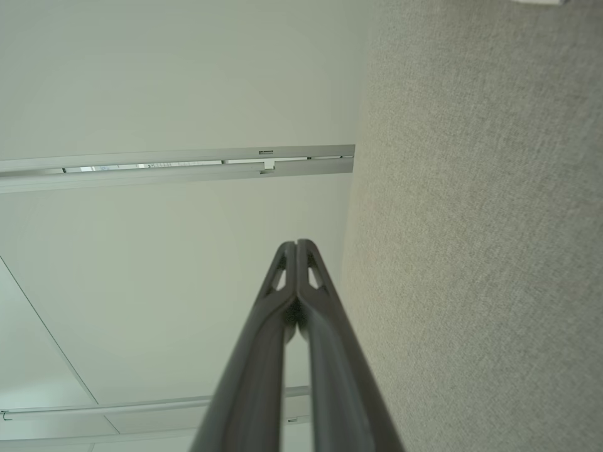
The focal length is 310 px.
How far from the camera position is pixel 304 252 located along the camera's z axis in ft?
0.305

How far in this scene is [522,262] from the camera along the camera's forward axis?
0.160 m

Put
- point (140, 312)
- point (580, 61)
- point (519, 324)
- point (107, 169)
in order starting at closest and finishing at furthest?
point (580, 61)
point (519, 324)
point (107, 169)
point (140, 312)

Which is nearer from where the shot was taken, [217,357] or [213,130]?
[213,130]

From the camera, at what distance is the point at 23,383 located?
3.188 feet

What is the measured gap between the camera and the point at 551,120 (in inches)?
5.44

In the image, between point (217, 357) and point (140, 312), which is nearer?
point (140, 312)

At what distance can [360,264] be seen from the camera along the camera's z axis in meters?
0.412

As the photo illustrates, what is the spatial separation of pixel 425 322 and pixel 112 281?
0.849m

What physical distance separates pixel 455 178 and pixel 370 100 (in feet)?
0.620

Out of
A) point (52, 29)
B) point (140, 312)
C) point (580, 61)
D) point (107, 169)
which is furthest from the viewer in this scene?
point (140, 312)

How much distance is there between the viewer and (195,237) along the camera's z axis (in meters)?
0.807

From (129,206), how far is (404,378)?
0.705 metres

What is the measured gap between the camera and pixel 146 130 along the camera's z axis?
0.666 m

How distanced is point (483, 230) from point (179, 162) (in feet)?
2.200

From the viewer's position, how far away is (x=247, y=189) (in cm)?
77.2

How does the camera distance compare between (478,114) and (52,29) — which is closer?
(478,114)

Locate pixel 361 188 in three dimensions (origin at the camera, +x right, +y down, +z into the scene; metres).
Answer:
(0.076, -0.048, 0.401)

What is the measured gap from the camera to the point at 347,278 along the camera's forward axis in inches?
19.05

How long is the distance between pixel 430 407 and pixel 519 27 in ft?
0.857

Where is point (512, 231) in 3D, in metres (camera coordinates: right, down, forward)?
(0.108, 0.003, 0.163)

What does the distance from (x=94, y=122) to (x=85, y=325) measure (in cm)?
61.6

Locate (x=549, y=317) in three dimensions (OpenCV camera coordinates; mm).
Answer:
(115, 42, 147)
